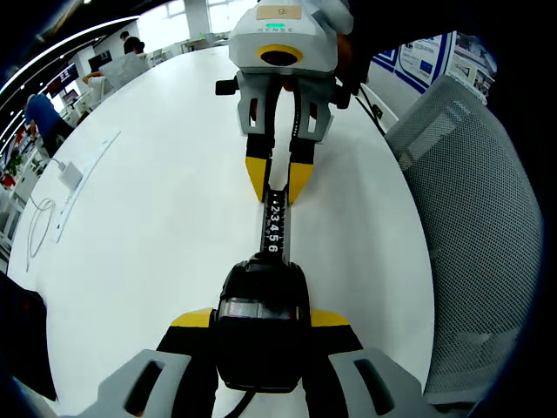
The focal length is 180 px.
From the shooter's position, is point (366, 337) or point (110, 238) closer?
point (366, 337)

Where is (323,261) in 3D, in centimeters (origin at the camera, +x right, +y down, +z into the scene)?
(5.2, 3.8, 16.4)

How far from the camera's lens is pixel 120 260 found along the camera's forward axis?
0.530ft

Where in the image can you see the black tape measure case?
(263, 314)

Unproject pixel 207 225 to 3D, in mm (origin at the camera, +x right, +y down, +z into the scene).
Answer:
(-62, 4, 183)

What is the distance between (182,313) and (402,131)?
16.62 inches

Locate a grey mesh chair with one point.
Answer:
(470,219)

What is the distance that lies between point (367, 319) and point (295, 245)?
10.2 centimetres

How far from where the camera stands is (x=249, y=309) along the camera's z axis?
0.248ft

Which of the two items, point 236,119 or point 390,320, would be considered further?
point 236,119

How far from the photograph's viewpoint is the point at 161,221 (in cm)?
18.5

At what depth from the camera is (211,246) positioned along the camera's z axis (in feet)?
0.56

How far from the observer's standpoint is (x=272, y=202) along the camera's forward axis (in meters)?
0.19

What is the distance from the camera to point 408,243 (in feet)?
0.56

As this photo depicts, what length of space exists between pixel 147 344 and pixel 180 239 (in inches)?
4.61

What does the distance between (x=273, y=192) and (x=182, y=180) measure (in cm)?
11.8

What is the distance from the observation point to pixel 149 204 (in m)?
0.20

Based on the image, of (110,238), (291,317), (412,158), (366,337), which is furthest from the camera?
(412,158)

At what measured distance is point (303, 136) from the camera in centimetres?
14.8
